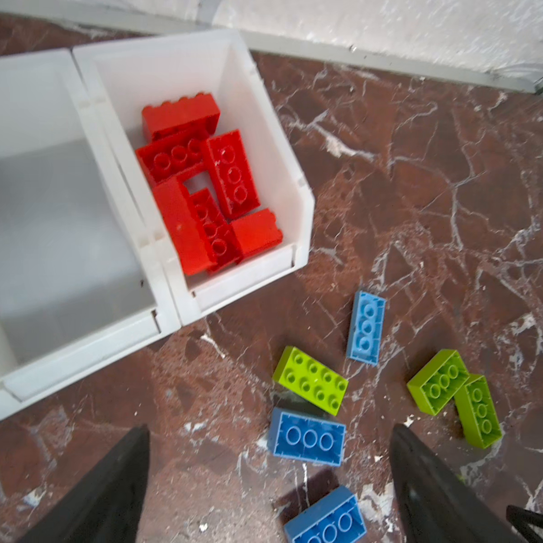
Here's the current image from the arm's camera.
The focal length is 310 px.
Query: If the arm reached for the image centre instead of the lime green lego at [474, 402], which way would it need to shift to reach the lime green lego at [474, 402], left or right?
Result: right
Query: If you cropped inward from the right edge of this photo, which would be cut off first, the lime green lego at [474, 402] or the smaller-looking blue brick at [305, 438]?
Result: the lime green lego
